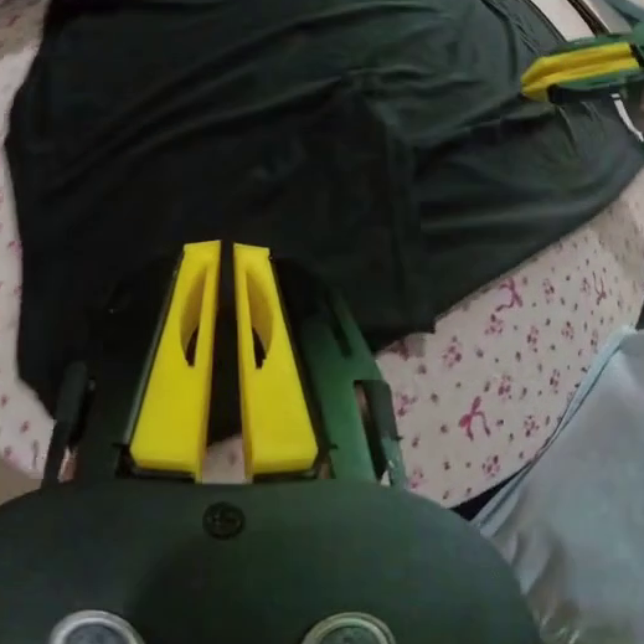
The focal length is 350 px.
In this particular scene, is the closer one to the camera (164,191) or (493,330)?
(164,191)

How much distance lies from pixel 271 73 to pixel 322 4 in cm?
13.0

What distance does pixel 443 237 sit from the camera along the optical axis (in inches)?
9.88

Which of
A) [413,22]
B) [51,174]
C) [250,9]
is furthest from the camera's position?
[413,22]

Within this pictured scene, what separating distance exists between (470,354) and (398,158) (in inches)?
6.08

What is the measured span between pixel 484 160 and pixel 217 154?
0.757 ft

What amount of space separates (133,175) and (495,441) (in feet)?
1.084

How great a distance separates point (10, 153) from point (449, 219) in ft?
1.129

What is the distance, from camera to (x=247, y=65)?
0.226 metres

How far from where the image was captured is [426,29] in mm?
292

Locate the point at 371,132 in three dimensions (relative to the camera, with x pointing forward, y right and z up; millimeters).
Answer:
(242, 44, 140)

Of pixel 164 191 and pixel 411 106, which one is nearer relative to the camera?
pixel 164 191

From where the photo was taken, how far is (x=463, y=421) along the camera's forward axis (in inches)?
9.90

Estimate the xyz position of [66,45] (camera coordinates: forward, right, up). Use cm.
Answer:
(18.1, -21.3, 23.9)

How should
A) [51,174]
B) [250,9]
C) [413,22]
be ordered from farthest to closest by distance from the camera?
1. [413,22]
2. [250,9]
3. [51,174]

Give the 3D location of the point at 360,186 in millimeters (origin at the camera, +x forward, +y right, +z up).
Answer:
(234, 30, 92)

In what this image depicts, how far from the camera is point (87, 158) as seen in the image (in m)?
0.185

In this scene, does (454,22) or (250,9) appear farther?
(454,22)

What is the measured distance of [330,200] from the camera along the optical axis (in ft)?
0.743

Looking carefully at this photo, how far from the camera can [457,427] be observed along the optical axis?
0.250 metres

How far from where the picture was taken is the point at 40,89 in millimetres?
173

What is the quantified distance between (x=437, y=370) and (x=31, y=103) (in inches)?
14.75

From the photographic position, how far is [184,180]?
203 mm
